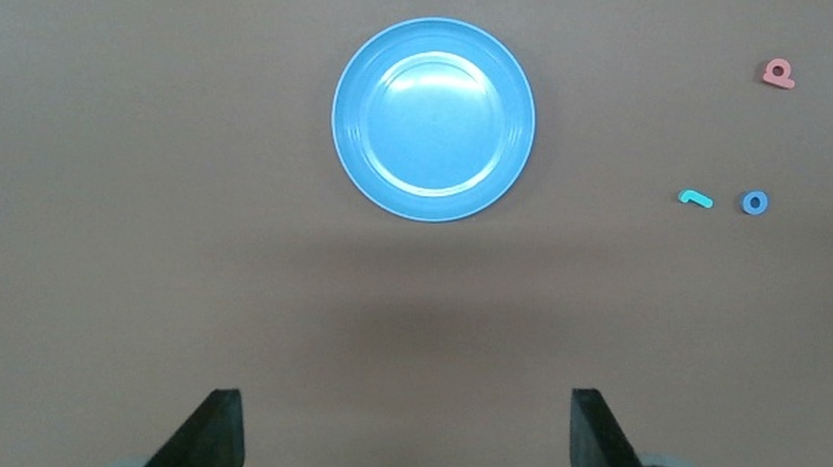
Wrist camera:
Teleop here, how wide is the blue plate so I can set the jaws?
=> About 19.6 centimetres
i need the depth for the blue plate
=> About 55.8 centimetres
